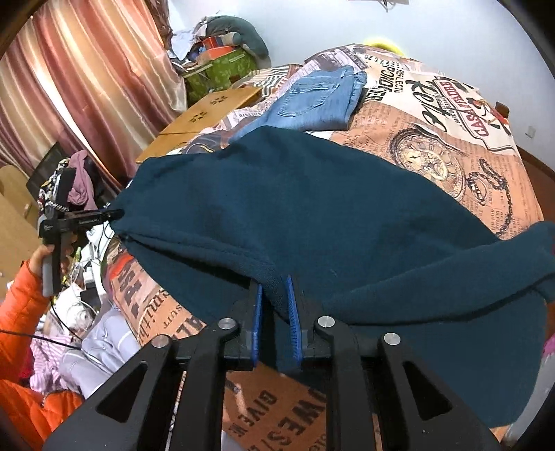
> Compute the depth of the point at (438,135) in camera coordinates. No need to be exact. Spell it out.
twenty-five centimetres
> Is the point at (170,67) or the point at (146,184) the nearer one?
the point at (146,184)
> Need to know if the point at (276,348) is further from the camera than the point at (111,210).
no
